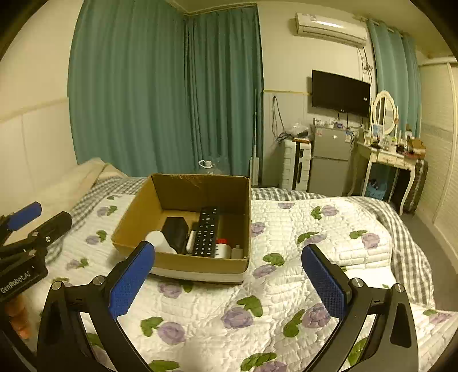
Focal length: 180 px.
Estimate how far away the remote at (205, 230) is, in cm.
35.1
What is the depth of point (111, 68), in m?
0.852
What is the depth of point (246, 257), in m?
0.225
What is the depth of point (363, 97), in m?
1.319
